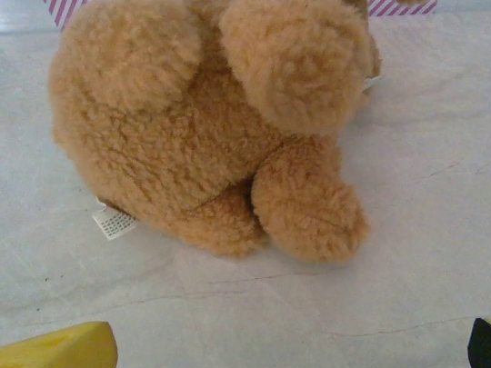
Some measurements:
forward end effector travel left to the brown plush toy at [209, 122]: 8.6 cm
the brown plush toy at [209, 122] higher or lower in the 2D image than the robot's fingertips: higher
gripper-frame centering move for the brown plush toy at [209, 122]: left: 3.5 cm, then up: 3.7 cm
